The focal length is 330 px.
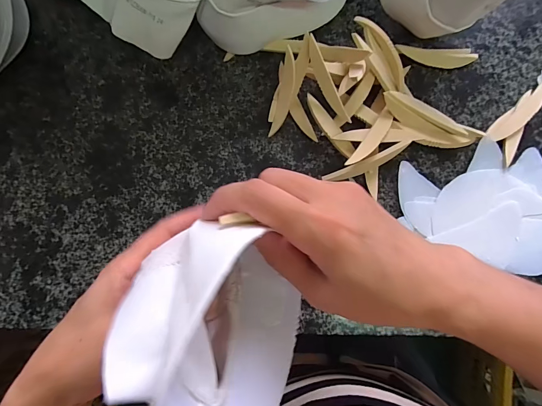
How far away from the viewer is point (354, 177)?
1.033ft

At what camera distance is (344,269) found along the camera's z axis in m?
0.175

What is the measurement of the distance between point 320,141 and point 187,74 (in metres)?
0.146

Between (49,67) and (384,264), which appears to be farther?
(49,67)

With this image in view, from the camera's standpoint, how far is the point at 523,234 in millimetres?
307

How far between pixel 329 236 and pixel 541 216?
25.5 cm

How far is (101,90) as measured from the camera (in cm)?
31.4

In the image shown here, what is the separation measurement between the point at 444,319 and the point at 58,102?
1.184 feet

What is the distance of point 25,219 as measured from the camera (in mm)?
299

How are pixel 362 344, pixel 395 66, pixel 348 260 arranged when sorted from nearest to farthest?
pixel 348 260 → pixel 395 66 → pixel 362 344

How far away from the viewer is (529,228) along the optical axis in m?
0.308

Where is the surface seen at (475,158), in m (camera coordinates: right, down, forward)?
(0.187, -0.041, 0.312)

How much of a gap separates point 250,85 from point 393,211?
0.182 meters

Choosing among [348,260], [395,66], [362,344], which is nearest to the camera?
[348,260]

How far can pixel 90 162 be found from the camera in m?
0.308

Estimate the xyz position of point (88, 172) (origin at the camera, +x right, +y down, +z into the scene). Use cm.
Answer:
(-17.3, -2.9, 30.6)

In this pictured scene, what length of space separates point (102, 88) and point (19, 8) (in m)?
0.101

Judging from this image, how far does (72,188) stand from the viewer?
30.4cm

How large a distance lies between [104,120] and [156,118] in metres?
0.051

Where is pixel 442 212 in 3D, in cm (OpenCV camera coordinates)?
(15.3, 0.8, 30.6)

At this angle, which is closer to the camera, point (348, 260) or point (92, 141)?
point (348, 260)

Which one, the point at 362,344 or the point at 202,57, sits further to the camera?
the point at 362,344

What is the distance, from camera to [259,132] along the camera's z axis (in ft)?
1.038
